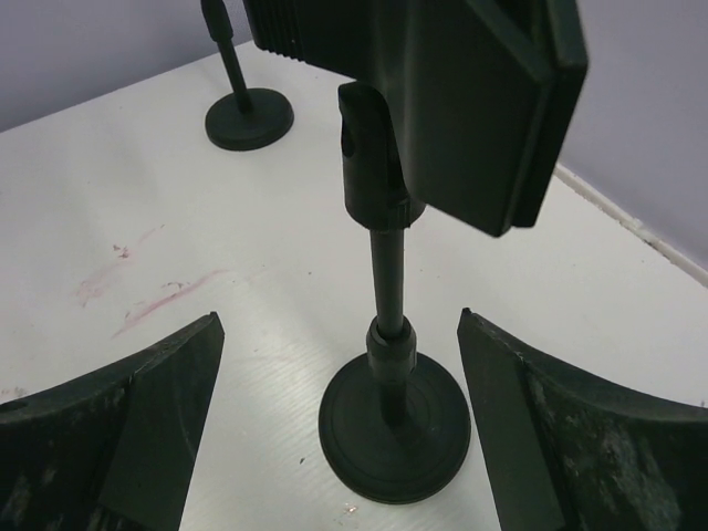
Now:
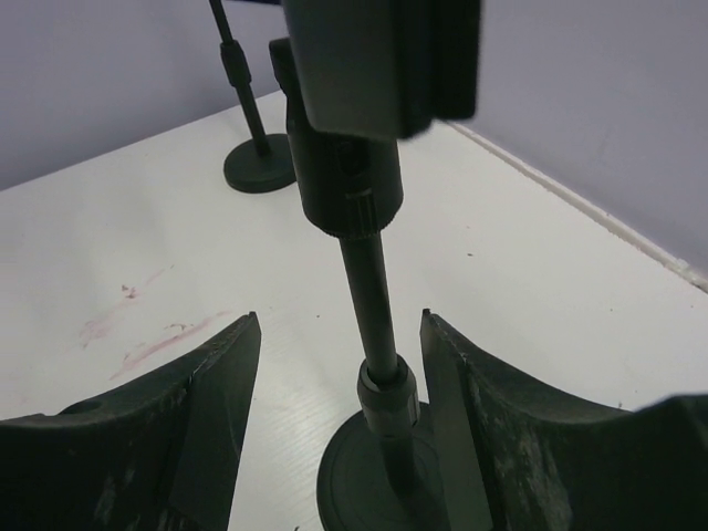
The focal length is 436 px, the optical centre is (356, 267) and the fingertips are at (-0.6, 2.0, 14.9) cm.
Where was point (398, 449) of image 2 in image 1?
[395, 391]
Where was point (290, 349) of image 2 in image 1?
[285, 304]
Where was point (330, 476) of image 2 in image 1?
[330, 414]
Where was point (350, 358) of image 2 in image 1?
[342, 310]
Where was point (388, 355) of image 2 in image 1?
[397, 317]
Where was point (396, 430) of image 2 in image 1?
[398, 376]
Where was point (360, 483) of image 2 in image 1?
[357, 420]
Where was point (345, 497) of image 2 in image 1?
[345, 431]
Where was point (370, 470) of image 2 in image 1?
[366, 409]
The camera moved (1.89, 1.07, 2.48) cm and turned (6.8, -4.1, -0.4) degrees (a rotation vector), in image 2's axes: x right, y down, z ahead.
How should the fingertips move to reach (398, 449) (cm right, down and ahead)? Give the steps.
Match in image 1: (395, 391)
Lens distortion: small
With the camera's turn undone = (395, 391) rotated by (-6.8, 4.1, 0.4) degrees = (428, 451)
Disparity in x = 428 − 398 = 30 px
Pixels from centre = 428 − 356 = 72 px
Depth = (focal length × move right − pixels from centre × move ahead) / disparity = (436 × 1.89 − 72 × 2.48) / 30 = (824.04 − 178.56) / 30 = 645.48 / 30 = 21.5 cm
Right of the camera = (x − centre x) × depth / focal length = (398 − 356) × 21.5 / 436 = 2.1 cm
Down from the camera = (y − centre y) × depth / focal length = (449 − 267) × 21.5 / 436 = 9.0 cm
Offset = (right, down, depth) − fingertips = (2.1, 9.0, 21.5) − (-0.6, 2.0, 14.9) = (2.7, 7.0, 6.6) cm
Is that point where the fingertips would close? no
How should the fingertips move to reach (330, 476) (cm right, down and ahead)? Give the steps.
Match in image 1: (330, 414)
Lens distortion: small
With the camera's turn undone = (330, 414) rotated by (-6.8, 4.1, 0.4) degrees = (359, 474)
Disparity in x = 359 − 330 = 29 px
Pixels from centre = 359 − 356 = 3 px
Depth = (focal length × move right − pixels from centre × move ahead) / disparity = (436 × 1.89 − 3 × 2.48) / 29 = (824.04 − 7.44) / 29 = 816.6 / 29 = 28.2 cm
Right of the camera = (x − centre x) × depth / focal length = (330 − 356) × 28.2 / 436 = -1.7 cm
Down from the camera = (y − centre y) × depth / focal length = (476 − 267) × 28.2 / 436 = 13.5 cm
Offset = (right, down, depth) − fingertips = (-1.7, 13.5, 28.2) − (-0.6, 2.0, 14.9) = (-1.1, 11.5, 13.3) cm
Is that point where the fingertips would close? no
